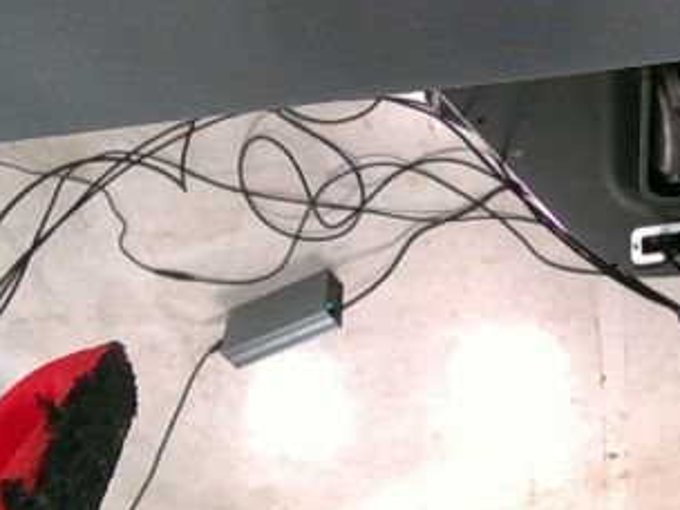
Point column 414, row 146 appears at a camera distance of 128.5 cm.
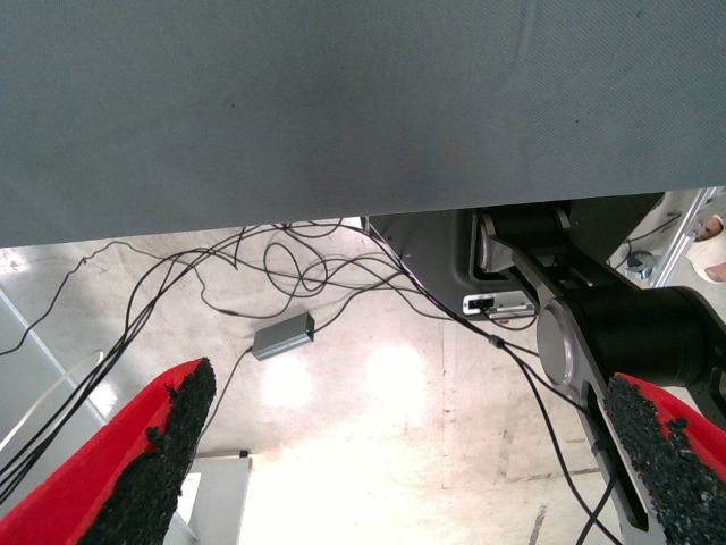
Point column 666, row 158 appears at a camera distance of 21.8 cm.
